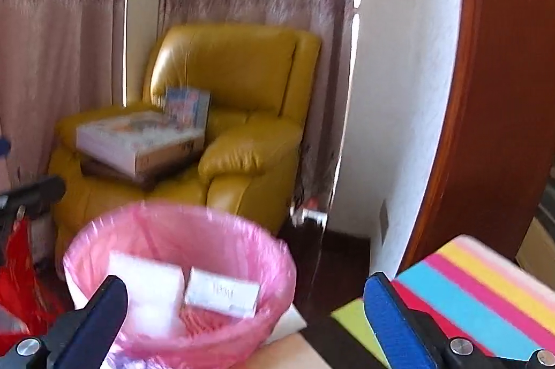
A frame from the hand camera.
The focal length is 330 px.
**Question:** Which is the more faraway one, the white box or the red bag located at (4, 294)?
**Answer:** red bag

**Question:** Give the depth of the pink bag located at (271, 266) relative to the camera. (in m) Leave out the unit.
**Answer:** 0.361

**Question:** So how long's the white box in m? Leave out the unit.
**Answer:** 0.068

